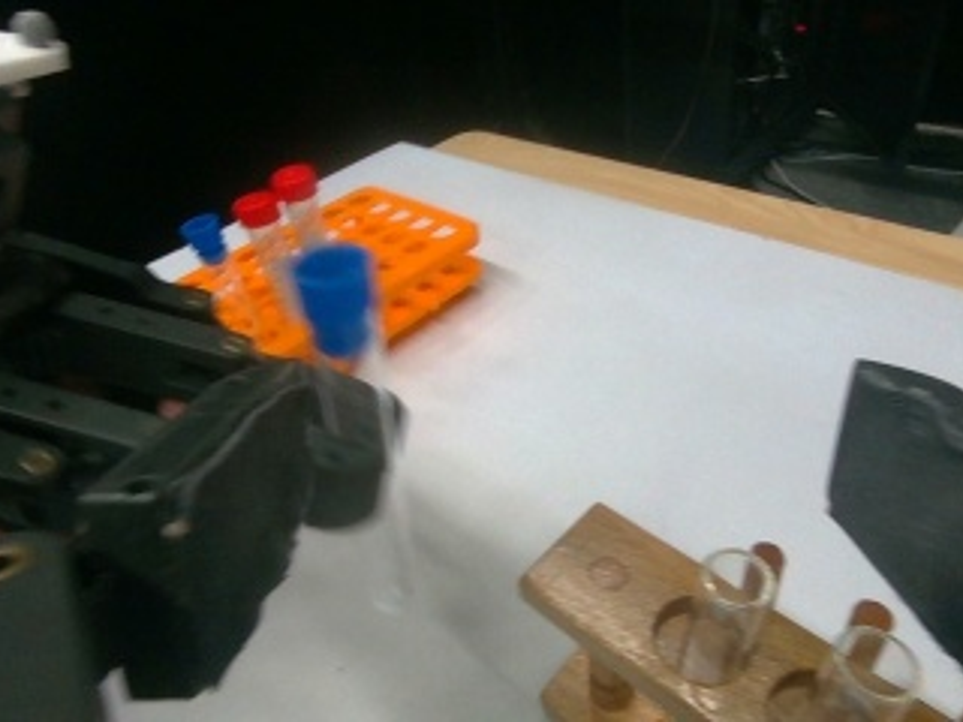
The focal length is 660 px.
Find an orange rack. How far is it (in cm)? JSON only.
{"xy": [419, 239], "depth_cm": 41.4}
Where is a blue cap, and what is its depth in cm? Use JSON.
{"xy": [335, 266], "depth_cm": 12.7}
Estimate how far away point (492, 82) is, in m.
1.721
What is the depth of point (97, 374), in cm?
16.6
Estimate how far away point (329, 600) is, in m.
0.275
